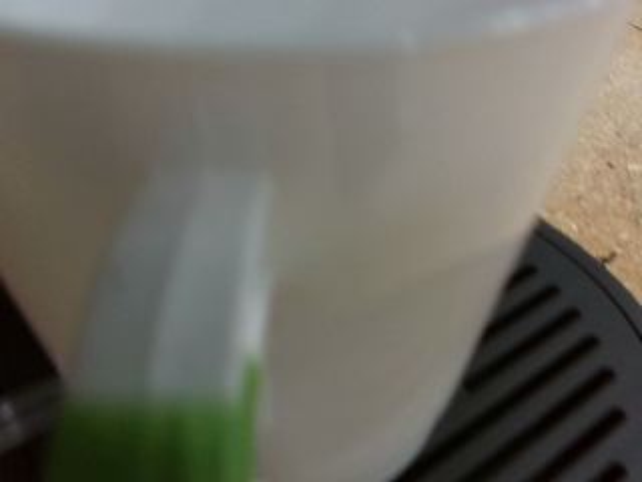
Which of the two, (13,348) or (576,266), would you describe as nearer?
(13,348)

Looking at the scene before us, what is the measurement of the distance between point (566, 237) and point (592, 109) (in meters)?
0.106

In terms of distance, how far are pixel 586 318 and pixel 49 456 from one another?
10.2 cm

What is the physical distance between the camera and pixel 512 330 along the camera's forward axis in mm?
121

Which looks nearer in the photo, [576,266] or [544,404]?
[544,404]

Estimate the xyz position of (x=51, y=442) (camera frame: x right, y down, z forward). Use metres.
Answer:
(-0.046, 0.033, 0.102)

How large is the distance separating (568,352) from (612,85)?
0.512 ft

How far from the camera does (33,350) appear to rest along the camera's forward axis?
0.373ft

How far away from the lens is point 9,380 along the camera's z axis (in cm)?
10.9

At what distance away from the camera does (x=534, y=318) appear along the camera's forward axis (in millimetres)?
124

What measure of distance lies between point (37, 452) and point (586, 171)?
174 millimetres

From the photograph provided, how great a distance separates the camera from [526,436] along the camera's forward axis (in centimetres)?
10.7

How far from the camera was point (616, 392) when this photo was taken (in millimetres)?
113

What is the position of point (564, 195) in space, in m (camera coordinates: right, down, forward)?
(0.073, -0.014, 0.192)

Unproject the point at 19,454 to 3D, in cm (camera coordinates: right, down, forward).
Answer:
(-5.1, 3.5, 10.0)

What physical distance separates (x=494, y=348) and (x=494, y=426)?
0.053 feet

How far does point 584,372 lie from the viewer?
0.378 ft

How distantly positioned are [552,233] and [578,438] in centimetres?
4.9

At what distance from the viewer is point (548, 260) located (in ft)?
0.441

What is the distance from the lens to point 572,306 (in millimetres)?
126
